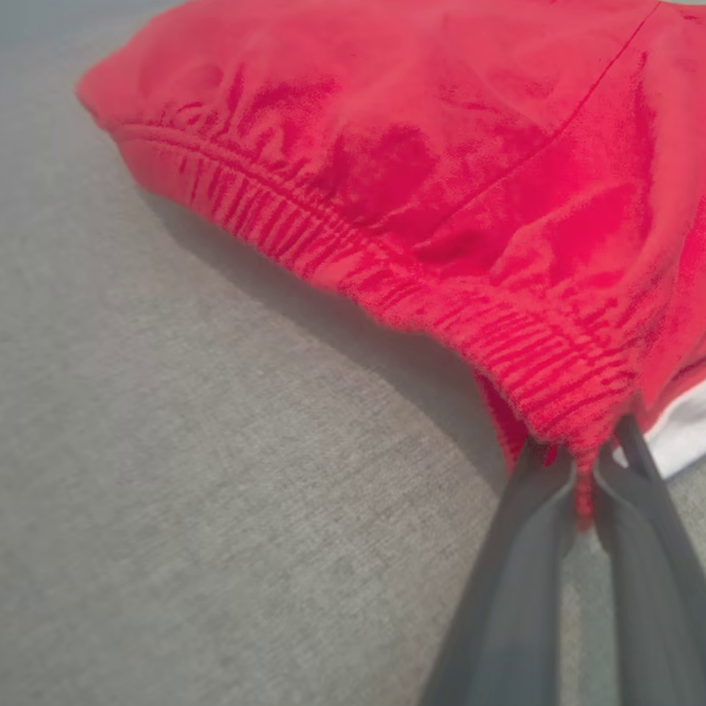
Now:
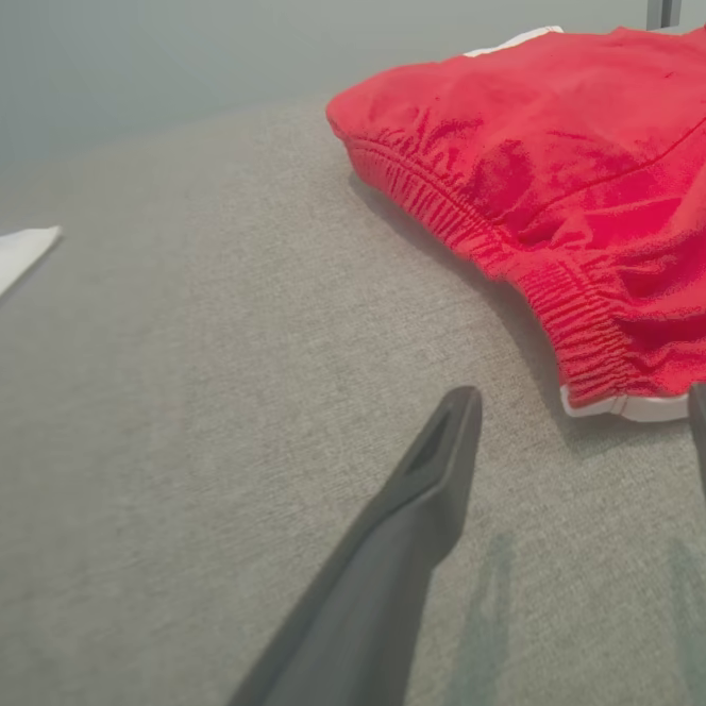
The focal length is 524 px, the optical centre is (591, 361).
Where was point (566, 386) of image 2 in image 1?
moved
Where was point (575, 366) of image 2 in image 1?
moved
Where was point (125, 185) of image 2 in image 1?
out of view
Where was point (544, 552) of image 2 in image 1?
out of view
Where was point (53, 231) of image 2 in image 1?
out of view
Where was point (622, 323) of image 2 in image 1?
moved
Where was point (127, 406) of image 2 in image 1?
out of view
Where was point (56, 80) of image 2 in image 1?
out of view
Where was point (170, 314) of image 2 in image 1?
out of view
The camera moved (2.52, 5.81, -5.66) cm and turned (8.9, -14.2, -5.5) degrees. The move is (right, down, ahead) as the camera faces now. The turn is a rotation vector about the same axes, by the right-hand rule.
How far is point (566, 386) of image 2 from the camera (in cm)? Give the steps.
In image 1: it moved, so can't triangulate
Estimated depth ≈ 14.2 cm
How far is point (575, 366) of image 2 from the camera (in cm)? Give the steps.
In image 1: it moved, so can't triangulate
Estimated depth ≈ 14.0 cm
